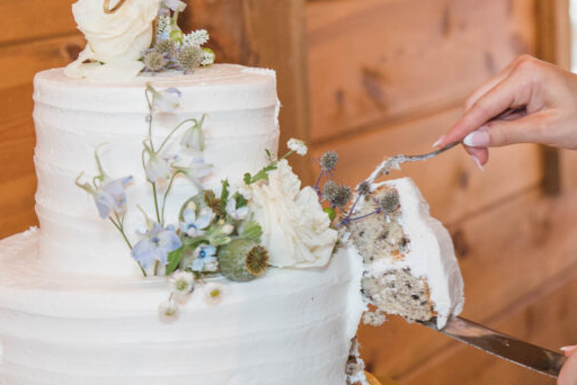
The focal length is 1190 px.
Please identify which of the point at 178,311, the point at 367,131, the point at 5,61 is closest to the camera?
the point at 178,311

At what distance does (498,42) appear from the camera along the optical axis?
2.31m

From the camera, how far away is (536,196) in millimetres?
2473

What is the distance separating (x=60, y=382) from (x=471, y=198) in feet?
4.45

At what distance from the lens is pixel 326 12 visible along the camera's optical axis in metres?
1.79

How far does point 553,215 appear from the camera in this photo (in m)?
2.56

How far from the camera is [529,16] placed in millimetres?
2426

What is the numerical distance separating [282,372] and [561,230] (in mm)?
1761

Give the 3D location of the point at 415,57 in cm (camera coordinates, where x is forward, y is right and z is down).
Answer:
(205, 22, -23)

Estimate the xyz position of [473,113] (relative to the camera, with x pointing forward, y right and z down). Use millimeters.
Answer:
(1173, 183, -79)

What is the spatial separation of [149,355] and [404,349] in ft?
3.67

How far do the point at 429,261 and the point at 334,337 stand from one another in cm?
10

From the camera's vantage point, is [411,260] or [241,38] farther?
[241,38]

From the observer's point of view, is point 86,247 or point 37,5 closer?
point 86,247

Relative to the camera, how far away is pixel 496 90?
1188mm

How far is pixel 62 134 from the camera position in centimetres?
98

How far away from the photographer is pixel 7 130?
133 centimetres

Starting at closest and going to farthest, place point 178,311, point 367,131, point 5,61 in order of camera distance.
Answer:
point 178,311
point 5,61
point 367,131

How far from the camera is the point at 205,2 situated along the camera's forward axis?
5.02 feet

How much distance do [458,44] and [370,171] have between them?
15.9 inches

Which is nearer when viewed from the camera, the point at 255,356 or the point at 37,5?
the point at 255,356

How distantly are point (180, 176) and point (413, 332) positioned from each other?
1134mm

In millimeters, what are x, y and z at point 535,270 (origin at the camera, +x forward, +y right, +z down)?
(2491, 521, 165)
